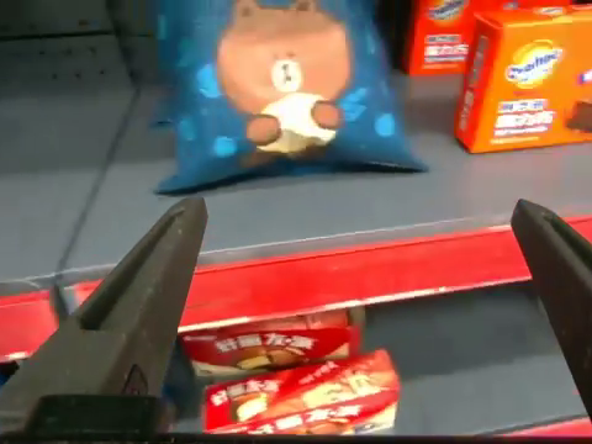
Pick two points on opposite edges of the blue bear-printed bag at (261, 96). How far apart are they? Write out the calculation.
Physical size ≈ 15.4 cm
Opposite edges: (170, 96), (394, 96)
Size in pixels = 394 - 170 = 224 px
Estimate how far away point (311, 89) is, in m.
0.258
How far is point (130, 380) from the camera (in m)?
0.074
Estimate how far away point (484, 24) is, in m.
0.289
